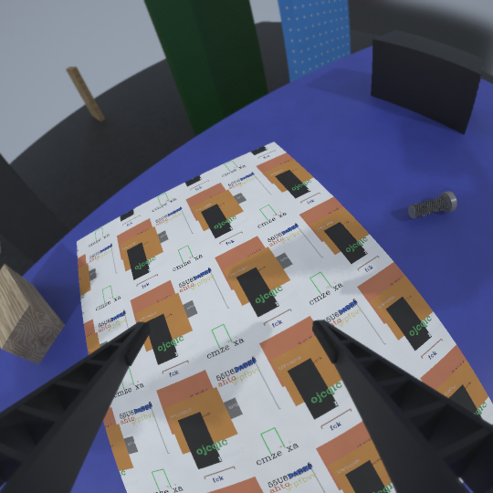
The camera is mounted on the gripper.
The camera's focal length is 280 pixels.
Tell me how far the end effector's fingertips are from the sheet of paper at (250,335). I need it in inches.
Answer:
1.4
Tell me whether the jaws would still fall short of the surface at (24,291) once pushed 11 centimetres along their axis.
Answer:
no
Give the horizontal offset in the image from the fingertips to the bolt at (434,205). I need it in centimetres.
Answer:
right: 14.4
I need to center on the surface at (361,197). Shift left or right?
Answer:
right
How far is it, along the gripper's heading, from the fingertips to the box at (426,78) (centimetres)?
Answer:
10.9
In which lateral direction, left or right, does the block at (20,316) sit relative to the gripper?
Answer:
left
